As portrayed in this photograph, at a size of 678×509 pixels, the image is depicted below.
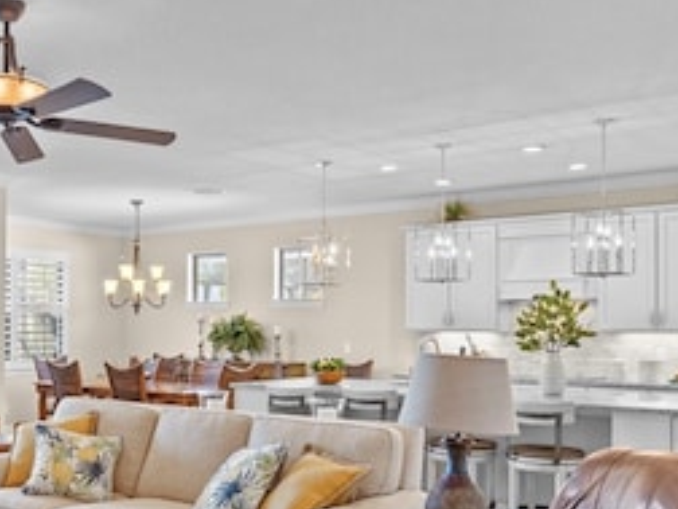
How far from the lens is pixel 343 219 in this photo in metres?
9.96

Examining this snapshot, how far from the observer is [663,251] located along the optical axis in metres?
8.13

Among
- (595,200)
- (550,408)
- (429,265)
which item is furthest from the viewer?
(595,200)

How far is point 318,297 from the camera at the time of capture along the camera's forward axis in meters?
10.1

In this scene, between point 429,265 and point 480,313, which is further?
point 480,313

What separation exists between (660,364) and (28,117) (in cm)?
652

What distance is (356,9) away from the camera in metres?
3.83

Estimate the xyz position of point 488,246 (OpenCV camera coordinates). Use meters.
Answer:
(1.31, -0.05, 8.87)

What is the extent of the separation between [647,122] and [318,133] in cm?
201

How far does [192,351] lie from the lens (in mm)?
11123

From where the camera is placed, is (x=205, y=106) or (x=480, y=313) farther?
(x=480, y=313)

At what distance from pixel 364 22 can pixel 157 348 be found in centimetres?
808

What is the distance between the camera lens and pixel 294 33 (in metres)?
4.07

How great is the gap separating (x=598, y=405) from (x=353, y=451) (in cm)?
238

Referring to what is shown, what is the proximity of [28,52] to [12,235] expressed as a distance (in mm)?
6620

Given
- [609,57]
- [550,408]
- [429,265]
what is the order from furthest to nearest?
1. [429,265]
2. [550,408]
3. [609,57]

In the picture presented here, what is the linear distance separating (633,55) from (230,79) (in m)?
1.90

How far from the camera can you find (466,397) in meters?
3.25

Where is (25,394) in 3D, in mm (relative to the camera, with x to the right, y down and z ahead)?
(-3742, 1674, 10236)

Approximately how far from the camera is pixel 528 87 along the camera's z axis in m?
5.24

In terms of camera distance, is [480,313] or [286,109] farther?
[480,313]

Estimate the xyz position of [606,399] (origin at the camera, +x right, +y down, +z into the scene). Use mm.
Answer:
(1580, 908, 5970)

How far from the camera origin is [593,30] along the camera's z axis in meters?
4.31
